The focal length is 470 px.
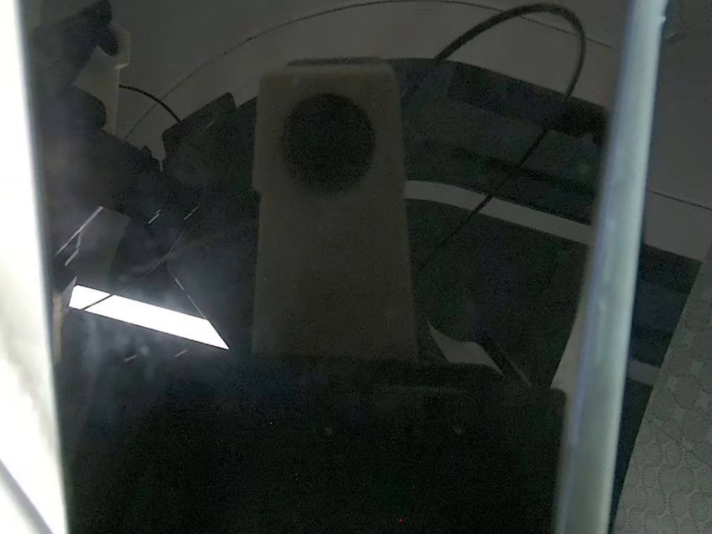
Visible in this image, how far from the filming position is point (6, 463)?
0.10m

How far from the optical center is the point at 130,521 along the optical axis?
6.8cm

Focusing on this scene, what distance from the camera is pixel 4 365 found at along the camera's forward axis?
98mm

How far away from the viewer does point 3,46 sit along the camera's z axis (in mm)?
91

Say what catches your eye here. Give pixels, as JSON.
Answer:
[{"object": "black-screened phone", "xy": [322, 208]}]
